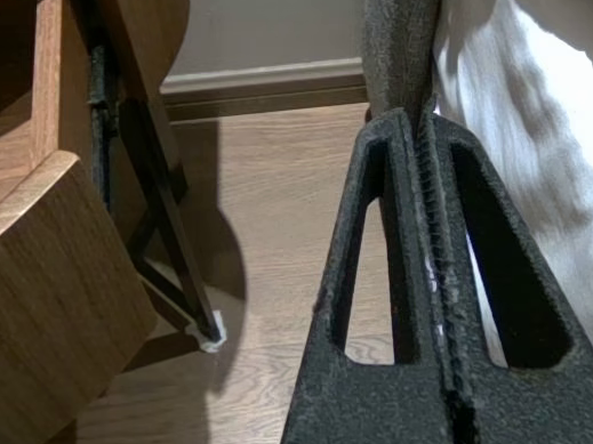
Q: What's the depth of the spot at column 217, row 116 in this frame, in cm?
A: 109 centimetres
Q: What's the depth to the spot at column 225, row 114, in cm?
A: 109 centimetres
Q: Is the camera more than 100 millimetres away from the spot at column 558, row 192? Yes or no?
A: yes
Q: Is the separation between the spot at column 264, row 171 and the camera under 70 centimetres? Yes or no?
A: no
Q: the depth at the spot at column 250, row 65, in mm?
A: 996 millimetres
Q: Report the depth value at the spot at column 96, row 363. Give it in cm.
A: 36 centimetres
